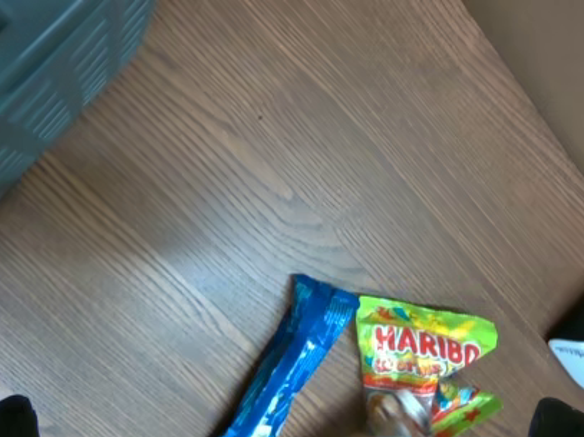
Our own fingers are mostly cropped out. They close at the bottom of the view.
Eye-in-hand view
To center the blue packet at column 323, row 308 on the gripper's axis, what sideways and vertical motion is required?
Right by 4.0 centimeters, down by 13.6 centimeters
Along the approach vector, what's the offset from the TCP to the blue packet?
26.2 centimeters
